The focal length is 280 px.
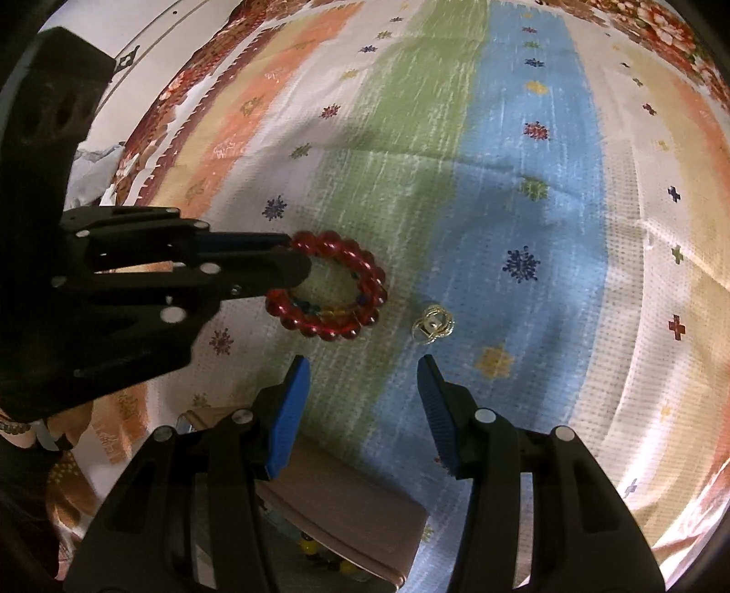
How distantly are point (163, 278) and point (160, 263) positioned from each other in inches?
9.67

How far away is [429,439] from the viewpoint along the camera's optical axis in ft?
0.47

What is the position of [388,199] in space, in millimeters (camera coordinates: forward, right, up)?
(187, 17, 67)

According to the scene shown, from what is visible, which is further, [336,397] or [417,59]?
[417,59]

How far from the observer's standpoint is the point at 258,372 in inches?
7.47

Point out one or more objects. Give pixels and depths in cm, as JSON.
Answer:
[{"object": "tan box", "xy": [347, 516], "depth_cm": 10.3}, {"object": "earring", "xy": [432, 324], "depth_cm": 16.1}]

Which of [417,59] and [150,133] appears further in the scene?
[150,133]

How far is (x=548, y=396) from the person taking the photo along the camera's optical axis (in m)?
0.13

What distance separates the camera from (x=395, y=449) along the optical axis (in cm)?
14.9

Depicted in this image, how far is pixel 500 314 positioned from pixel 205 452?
155 millimetres

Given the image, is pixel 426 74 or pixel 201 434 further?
pixel 426 74

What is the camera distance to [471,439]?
0.233 feet

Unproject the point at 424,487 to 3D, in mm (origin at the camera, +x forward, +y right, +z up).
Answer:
(136, 35, -114)

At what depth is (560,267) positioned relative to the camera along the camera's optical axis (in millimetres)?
139

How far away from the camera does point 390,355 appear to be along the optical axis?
0.17m

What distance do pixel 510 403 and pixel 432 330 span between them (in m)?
0.06

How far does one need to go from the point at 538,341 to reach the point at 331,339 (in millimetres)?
120

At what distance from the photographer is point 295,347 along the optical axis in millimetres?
186
